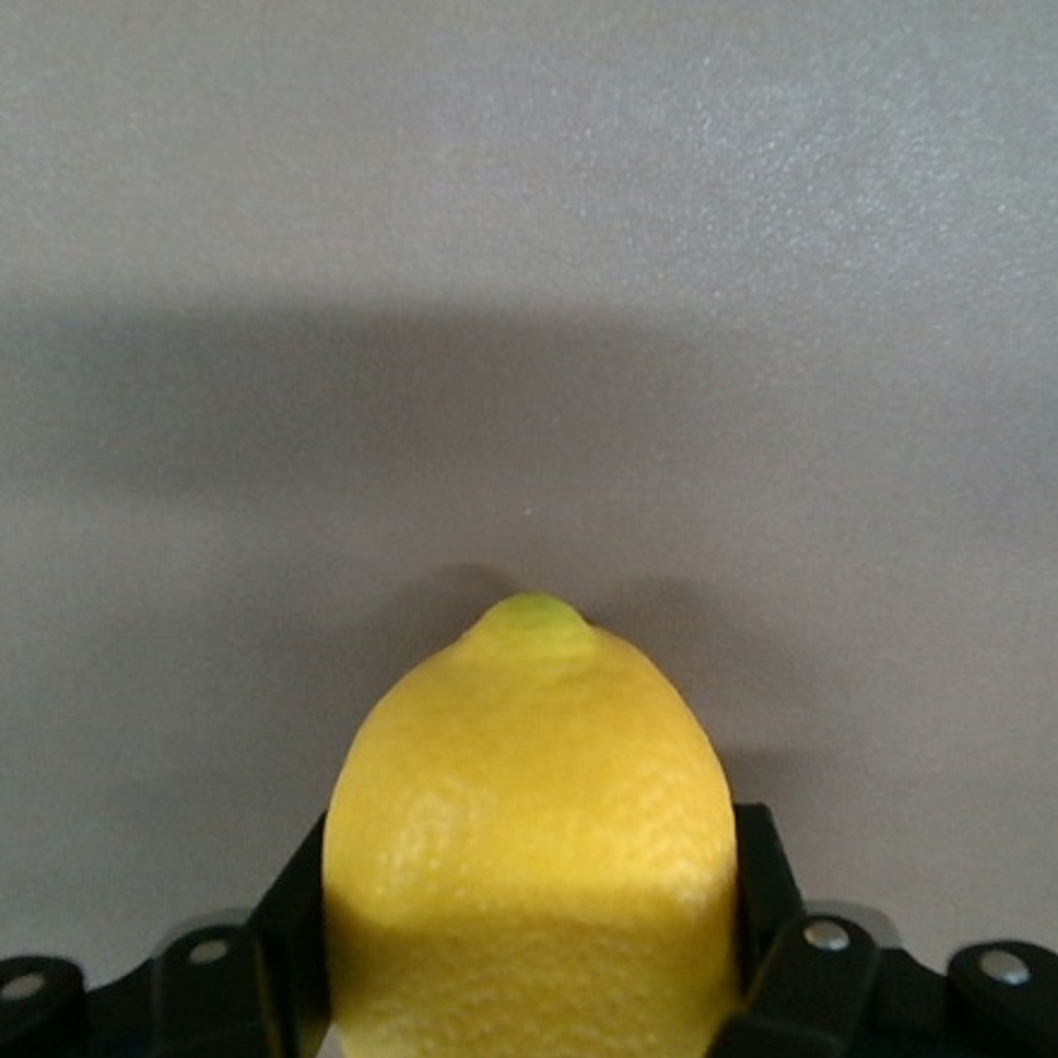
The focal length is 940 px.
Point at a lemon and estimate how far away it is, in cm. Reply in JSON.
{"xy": [529, 854], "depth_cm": 11.4}
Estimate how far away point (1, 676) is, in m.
0.167
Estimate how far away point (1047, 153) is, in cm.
14.7
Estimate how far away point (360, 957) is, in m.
0.119
